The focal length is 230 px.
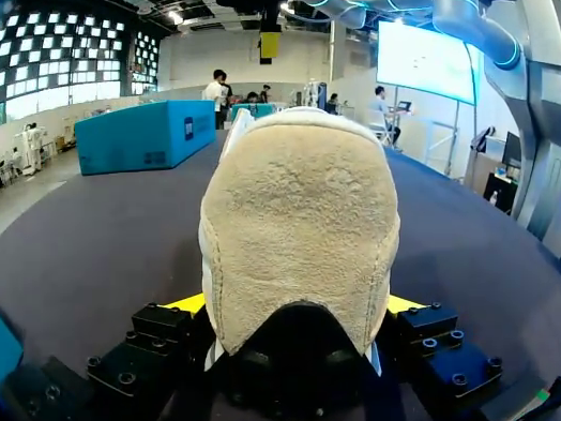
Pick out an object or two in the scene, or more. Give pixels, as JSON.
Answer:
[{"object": "thin red-and-green wire", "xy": [518, 415]}]

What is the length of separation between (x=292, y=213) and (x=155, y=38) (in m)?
8.08

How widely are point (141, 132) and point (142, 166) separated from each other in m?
0.07

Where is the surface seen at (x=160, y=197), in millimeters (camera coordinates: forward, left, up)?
(293, 174, 18)

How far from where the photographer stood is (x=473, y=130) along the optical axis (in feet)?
6.99

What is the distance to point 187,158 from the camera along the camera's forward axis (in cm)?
49.5

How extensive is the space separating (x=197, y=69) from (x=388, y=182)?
7.08 meters

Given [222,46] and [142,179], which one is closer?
[142,179]

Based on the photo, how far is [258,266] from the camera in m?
0.07

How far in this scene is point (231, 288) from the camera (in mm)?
72

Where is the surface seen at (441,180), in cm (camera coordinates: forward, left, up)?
(42.2, -36.9, 6.9)

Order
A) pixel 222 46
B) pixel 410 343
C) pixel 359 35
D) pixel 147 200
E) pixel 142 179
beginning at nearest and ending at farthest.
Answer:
1. pixel 410 343
2. pixel 147 200
3. pixel 142 179
4. pixel 359 35
5. pixel 222 46

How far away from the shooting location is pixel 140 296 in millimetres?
138

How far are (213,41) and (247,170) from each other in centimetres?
716.7

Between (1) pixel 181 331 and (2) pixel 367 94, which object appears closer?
(1) pixel 181 331

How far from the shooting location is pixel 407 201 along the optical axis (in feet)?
1.00

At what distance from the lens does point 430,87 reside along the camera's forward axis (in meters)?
1.44

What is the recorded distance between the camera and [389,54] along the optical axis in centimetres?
147.6
